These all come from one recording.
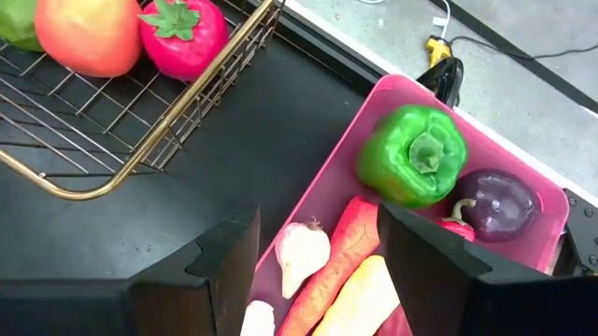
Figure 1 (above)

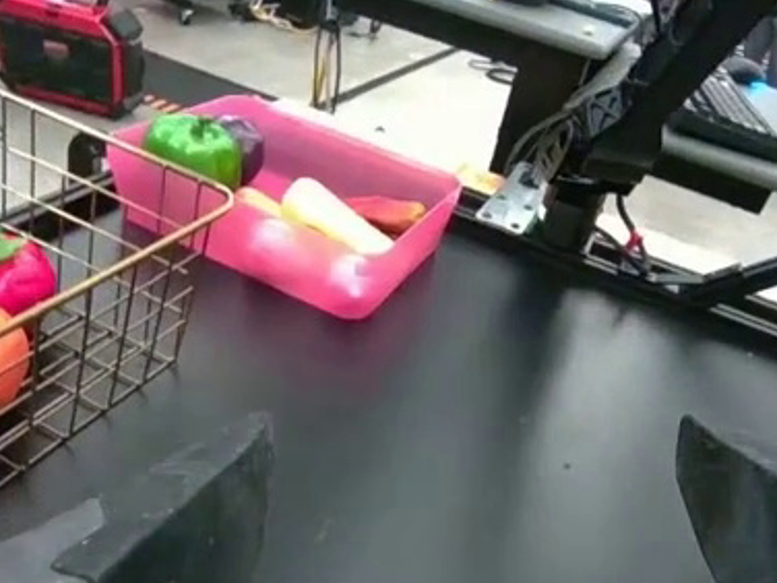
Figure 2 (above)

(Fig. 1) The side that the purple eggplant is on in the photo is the right.
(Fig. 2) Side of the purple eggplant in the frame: left.
